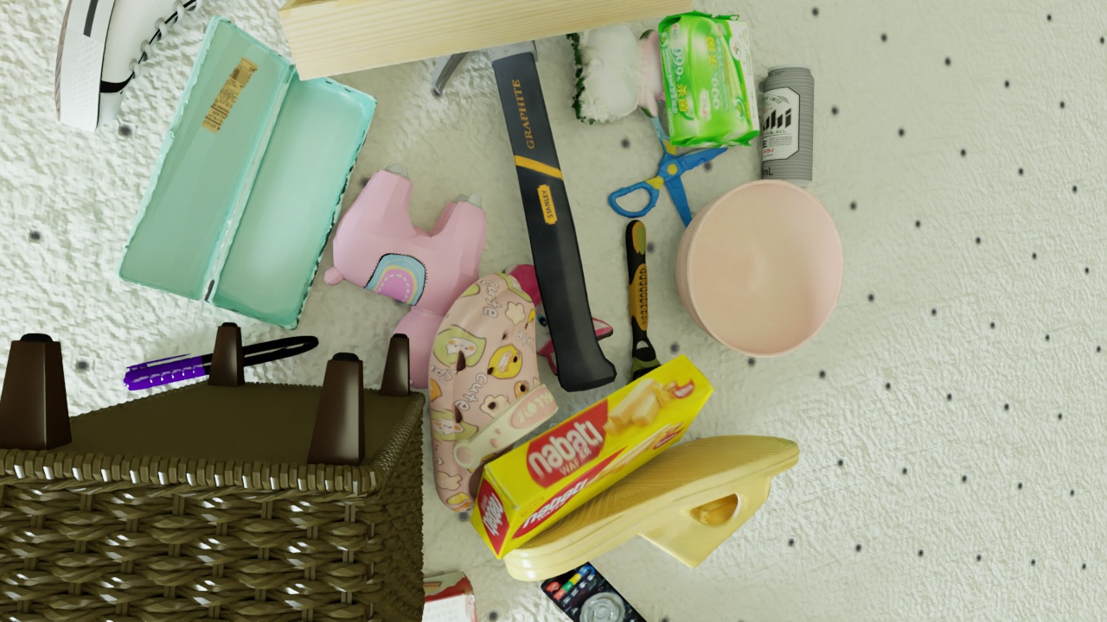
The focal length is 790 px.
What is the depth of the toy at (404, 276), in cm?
59.6
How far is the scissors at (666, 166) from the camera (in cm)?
69.4
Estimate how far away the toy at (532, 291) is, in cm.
64.7
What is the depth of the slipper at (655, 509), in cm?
66.5
